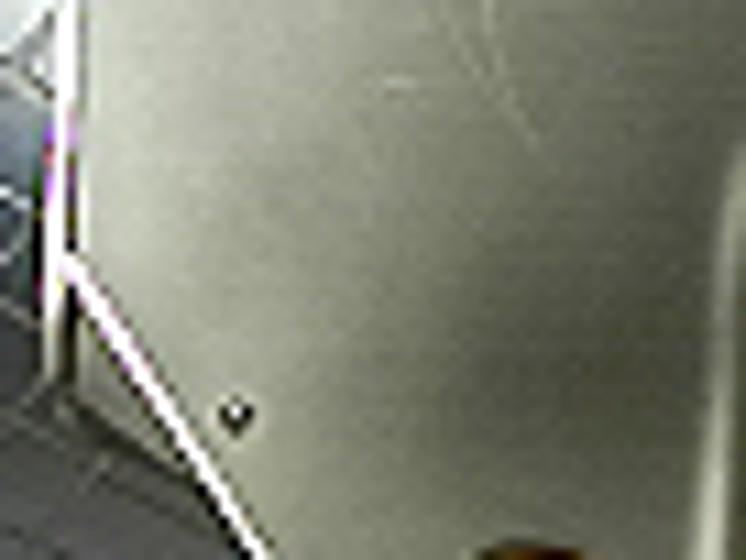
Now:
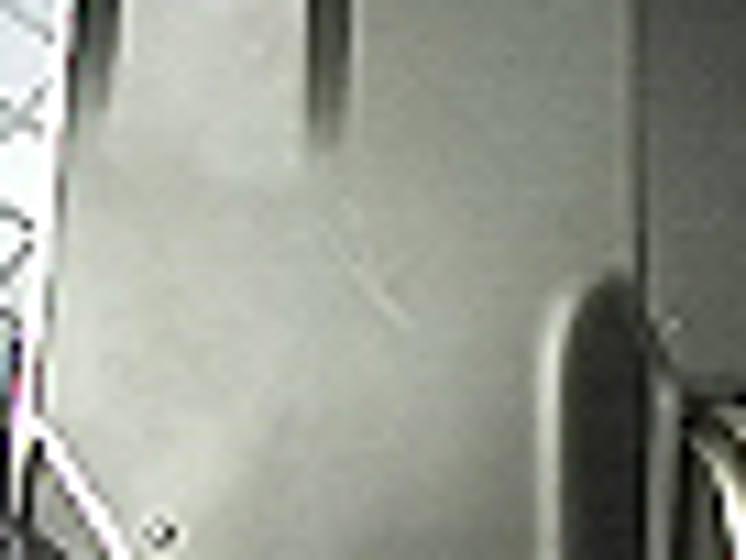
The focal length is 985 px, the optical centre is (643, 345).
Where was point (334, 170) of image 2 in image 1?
out of view
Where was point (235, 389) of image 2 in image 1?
[328, 235]
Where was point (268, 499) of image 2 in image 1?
[369, 380]
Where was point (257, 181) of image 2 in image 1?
out of view
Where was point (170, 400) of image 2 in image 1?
[243, 245]
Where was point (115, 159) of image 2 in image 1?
out of view
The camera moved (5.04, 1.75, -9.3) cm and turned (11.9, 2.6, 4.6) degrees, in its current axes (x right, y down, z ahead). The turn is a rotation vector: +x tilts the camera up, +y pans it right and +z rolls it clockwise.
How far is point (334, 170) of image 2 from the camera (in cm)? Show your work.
Match in image 1: out of view, so can't triangulate
Estimated depth ≈ 38.8 cm
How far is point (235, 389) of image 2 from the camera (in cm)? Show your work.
Match in image 1: (328, 235)
Lens distortion: small
Without the rotation = (328, 235) rotated by (-11.9, -2.6, -4.6) degrees = (278, 468)
Shift in y = 468 − 389 = 79 px
Pixels from centre = 468 − 345 = 123 px
Depth = (focal length × move down − pixels from centre × move ahead) / shift = (985 × 1.75 − 123 × (-9.3)) / 79 = (1723.75 − (-1143.9)) / 79 = 2867.65 / 79 = 36.3 cm
